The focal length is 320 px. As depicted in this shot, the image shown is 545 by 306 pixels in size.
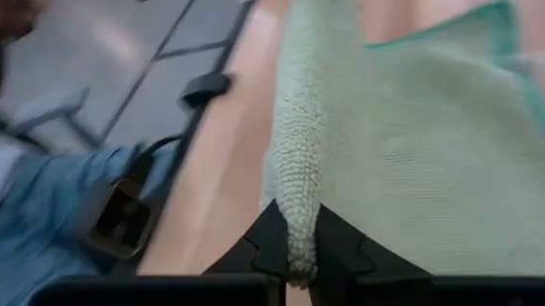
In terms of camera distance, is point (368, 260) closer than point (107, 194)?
Yes

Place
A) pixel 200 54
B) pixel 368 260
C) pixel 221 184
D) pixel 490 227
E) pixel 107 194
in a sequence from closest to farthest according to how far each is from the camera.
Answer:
pixel 368 260, pixel 490 227, pixel 107 194, pixel 221 184, pixel 200 54

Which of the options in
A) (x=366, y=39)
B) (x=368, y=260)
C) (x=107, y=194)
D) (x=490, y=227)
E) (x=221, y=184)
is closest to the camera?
(x=368, y=260)

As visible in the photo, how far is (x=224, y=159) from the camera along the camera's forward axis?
25.7 centimetres

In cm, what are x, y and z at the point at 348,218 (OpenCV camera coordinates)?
(4.4, 3.8, 18.4)

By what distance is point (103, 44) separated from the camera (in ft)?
9.007

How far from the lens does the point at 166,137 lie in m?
0.283

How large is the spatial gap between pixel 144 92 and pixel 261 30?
1.866 metres

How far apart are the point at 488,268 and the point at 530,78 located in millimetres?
120

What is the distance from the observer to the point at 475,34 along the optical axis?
0.223m

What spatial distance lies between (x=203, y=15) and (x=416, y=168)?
2.444 meters

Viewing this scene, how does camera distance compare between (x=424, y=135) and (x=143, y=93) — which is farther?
(x=143, y=93)

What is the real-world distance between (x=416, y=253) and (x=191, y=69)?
194.6cm

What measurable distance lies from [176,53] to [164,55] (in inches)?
4.80

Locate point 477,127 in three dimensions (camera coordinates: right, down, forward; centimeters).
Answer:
(11.8, -1.5, 18.5)

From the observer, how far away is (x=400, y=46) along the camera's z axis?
0.792 ft

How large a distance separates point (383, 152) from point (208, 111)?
17.2 centimetres

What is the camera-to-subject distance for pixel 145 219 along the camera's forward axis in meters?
0.233

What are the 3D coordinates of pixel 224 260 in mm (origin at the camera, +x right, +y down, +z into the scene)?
(-10, 22, 63)

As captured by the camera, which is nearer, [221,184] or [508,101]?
[508,101]

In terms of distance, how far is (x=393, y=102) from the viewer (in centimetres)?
21.8

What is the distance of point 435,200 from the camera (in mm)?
172

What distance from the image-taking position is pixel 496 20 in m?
0.223
